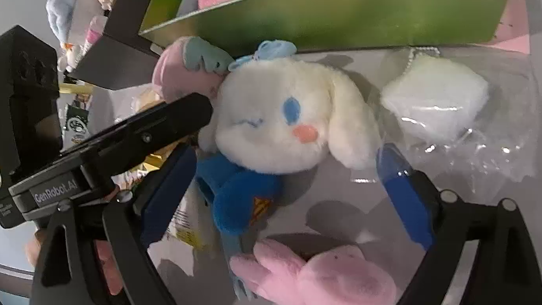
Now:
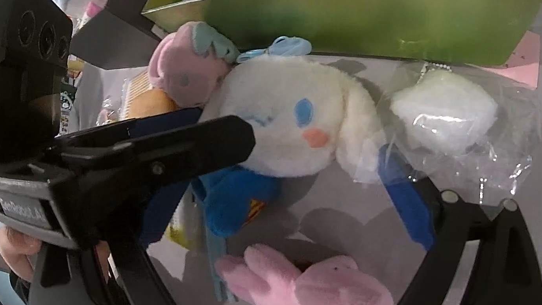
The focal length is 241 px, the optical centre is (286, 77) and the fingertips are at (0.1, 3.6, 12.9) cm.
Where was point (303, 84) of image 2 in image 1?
[288, 84]
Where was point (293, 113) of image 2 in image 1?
[281, 113]
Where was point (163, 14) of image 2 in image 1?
[159, 33]
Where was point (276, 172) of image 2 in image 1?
[274, 169]
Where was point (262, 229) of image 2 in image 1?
[270, 225]
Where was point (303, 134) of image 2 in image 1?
[293, 131]
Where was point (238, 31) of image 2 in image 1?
[229, 41]
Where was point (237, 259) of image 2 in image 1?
[248, 256]
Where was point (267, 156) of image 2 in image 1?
[264, 155]
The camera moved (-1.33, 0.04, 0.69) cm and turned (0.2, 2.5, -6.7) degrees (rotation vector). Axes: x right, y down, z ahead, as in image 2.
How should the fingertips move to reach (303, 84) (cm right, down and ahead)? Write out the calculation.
Match in image 1: (288, 84)
Lens distortion: small
Corrected for the turn = (288, 84) rotated by (-0.2, -2.5, 6.7) degrees = (277, 84)
Disparity in x = 277 - 303 = -26 px
Pixels from centre = 277 - 286 = -9 px
Depth = (focal length * move right - pixels from centre * move ahead) / disparity = (241 * (-1.33) - (-9) * 0.69) / (-26) = (-320.53 - (-6.21)) / (-26) = -314.32 / (-26) = 12.1 cm
Right of the camera = (x - centre x) * depth / focal length = (303 - 286) * 12.1 / 241 = 0.9 cm
Down from the camera = (y - centre y) * depth / focal length = (84 - 77) * 12.1 / 241 = 0.4 cm
Offset = (right, down, depth) - fingertips = (0.9, 0.4, 12.1) - (0.1, 3.6, 12.9) = (0.8, -3.2, -0.8) cm
Between the fingers? no
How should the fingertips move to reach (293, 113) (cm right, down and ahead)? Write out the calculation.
Match in image 1: (281, 113)
Lens distortion: small
Corrected for the turn = (281, 113) rotated by (-0.2, -2.5, 6.7) degrees = (266, 112)
Disparity in x = 266 - 293 = -27 px
Pixels from centre = 266 - 286 = -20 px
Depth = (focal length * move right - pixels from centre * move ahead) / disparity = (241 * (-1.33) - (-20) * 0.69) / (-27) = (-320.53 - (-13.8)) / (-27) = -306.73 / (-27) = 11.4 cm
Right of the camera = (x - centre x) * depth / focal length = (293 - 286) * 11.4 / 241 = 0.3 cm
Down from the camera = (y - centre y) * depth / focal length = (113 - 77) * 11.4 / 241 = 1.7 cm
Offset = (right, down, depth) - fingertips = (0.3, 1.7, 11.4) - (0.1, 3.6, 12.9) = (0.2, -1.9, -1.5) cm
Between the fingers? no
